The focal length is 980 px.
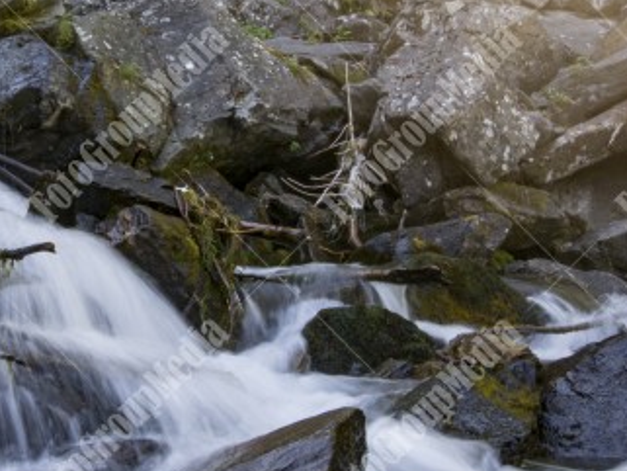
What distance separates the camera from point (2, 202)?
8.96 meters

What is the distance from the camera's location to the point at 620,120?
36.9 feet

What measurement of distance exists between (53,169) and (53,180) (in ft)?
2.77

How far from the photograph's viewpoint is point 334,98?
11.1m

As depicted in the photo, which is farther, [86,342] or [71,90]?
[71,90]

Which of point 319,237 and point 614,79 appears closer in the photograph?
point 319,237

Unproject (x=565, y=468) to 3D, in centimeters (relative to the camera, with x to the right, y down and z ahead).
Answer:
(144, 135, 604)

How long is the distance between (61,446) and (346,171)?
5353 mm

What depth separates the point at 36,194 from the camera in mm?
8702

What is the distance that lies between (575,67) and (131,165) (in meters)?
5.73

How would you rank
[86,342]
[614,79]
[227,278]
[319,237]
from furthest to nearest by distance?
[614,79], [319,237], [227,278], [86,342]

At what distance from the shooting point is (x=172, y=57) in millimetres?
10720

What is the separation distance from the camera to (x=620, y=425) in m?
6.37

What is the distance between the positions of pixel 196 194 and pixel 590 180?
16.1 feet

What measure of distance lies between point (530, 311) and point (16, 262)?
4.44m

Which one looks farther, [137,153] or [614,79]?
[614,79]

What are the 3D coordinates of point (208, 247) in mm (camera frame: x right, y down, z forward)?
(-896, 97, 8214)

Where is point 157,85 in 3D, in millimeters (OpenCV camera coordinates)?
(-1676, -1612, 10336)

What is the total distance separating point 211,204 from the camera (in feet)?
29.0

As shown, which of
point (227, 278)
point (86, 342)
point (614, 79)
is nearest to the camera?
point (86, 342)

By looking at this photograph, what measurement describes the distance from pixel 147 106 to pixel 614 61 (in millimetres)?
5477

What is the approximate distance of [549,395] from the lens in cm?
662

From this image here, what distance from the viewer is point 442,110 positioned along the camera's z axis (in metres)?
10.5
